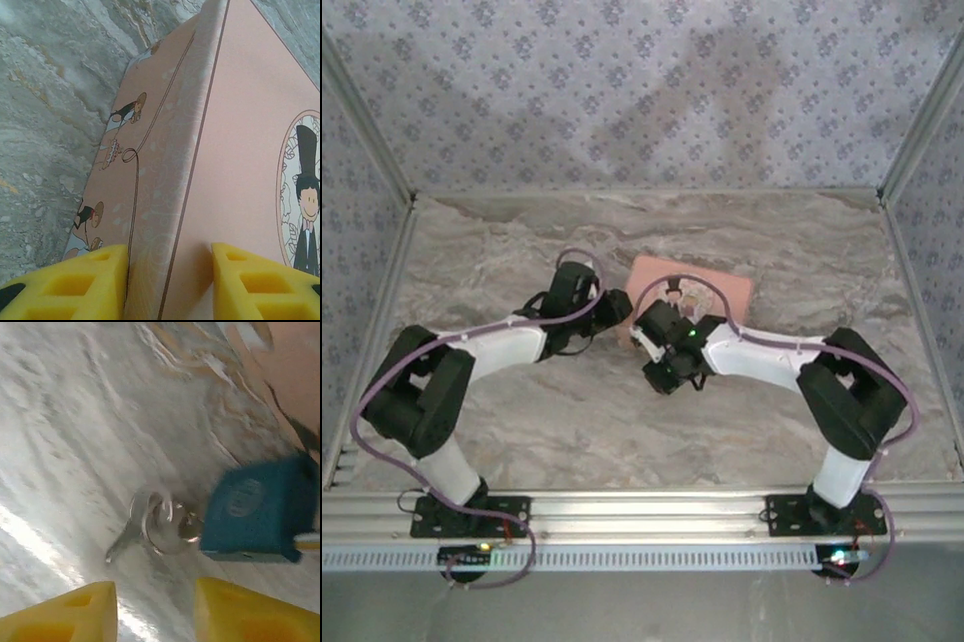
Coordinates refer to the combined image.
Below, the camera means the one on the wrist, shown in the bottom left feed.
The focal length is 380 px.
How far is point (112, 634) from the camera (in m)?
0.093
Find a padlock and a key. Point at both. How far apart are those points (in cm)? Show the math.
Padlock: at (262, 508), depth ≈ 9.4 cm
Key: at (123, 544), depth ≈ 11.4 cm
Gap in the image plane ≈ 3.9 cm
Depth gap = 11.4 - 9.4 = 2.0 cm
Straight-line distance = sqrt(gap in the image plane^2 + depth gap^2) = sqrt(3.9^2 + 2.0^2) = 4.4 cm
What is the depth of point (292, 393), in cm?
10.6
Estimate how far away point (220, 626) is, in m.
0.069
